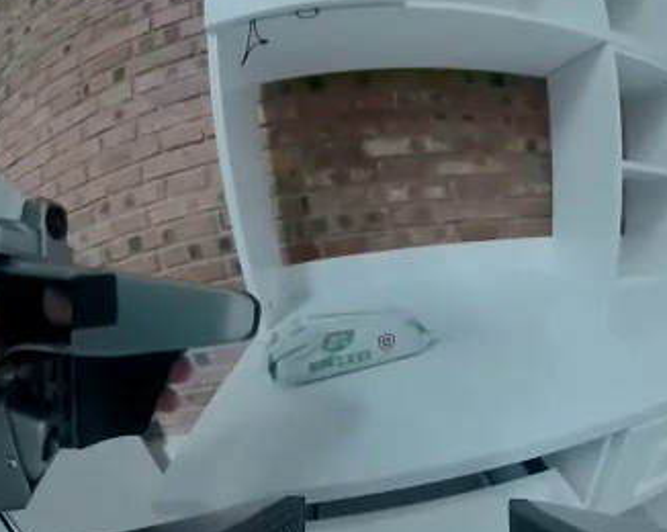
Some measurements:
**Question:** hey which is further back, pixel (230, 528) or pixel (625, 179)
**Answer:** Pixel (625, 179) is further away.

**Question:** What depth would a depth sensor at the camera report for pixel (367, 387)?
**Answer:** Depth: 285 mm.

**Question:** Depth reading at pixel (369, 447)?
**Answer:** Close to 199 mm.

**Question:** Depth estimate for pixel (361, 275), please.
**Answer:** 737 mm.

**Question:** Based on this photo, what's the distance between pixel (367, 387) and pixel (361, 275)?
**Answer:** The distance is about 464 mm.

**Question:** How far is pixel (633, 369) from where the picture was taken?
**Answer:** It's 202 mm away.

